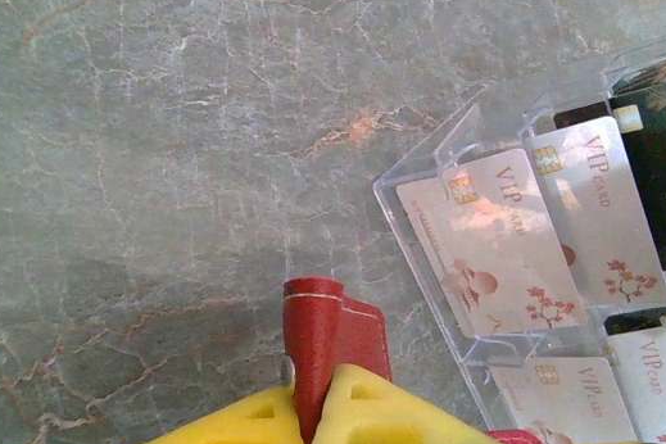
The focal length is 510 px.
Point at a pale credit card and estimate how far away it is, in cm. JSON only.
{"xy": [562, 399], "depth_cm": 24.2}
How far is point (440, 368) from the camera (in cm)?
23.5
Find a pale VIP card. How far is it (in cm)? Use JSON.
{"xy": [580, 159], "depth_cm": 19.8}
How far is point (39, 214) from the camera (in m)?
0.138
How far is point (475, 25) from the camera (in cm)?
26.6
